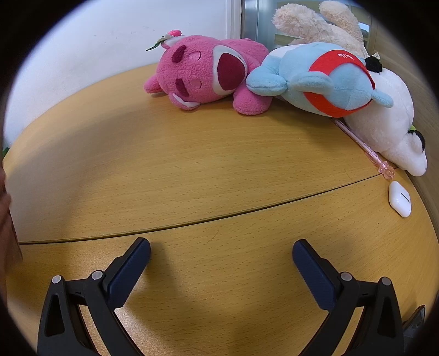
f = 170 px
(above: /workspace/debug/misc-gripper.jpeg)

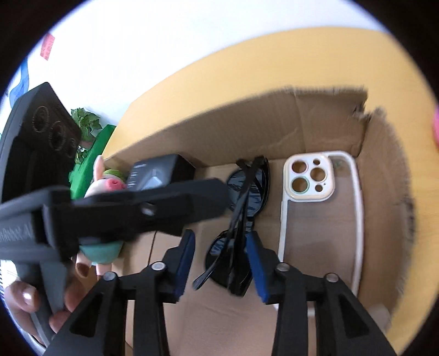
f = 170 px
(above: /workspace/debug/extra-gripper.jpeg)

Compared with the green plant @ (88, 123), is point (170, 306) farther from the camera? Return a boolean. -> false
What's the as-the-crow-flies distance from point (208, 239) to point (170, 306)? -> 10.5cm
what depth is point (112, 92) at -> 71.5cm
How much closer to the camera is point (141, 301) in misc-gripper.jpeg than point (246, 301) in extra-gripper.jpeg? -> 4.0cm
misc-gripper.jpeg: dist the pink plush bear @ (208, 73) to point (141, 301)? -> 26.7cm
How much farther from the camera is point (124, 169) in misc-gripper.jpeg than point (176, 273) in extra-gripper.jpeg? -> 8.7cm
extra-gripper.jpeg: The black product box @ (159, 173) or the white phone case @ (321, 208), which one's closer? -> the white phone case
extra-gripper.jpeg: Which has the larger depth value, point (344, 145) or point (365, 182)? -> point (344, 145)
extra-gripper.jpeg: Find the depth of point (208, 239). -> 18.3cm
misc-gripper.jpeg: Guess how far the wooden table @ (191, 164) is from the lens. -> 16.8cm
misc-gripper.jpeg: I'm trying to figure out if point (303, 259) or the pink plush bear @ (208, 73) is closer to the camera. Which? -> point (303, 259)
